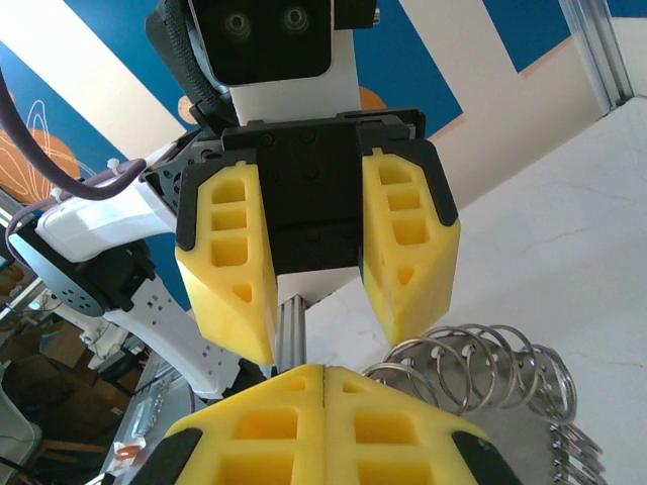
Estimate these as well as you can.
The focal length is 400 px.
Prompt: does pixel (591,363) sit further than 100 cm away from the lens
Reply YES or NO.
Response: NO

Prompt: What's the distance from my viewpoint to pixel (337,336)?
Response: Roughly 71.2 cm

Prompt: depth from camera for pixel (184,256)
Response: Roughly 11.1 cm

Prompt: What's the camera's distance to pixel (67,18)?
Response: Roughly 61.6 cm

